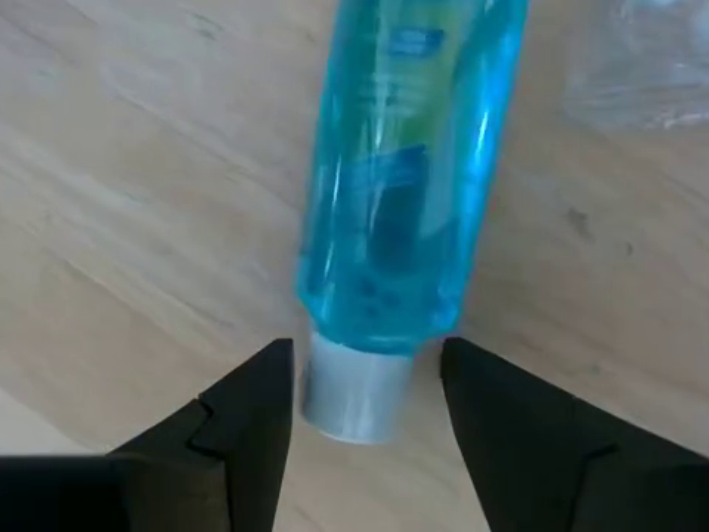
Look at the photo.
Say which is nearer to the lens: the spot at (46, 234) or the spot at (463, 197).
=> The spot at (463, 197).
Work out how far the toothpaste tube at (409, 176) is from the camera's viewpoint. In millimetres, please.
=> 86 millimeters.
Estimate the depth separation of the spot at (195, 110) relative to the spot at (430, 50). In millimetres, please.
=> 30 millimeters.
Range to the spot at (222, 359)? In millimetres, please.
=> 122 millimeters.
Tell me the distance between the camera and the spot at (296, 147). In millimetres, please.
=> 110 millimeters.
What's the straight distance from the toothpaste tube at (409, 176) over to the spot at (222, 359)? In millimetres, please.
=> 69 millimeters.
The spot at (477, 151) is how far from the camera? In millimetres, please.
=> 88 millimeters.
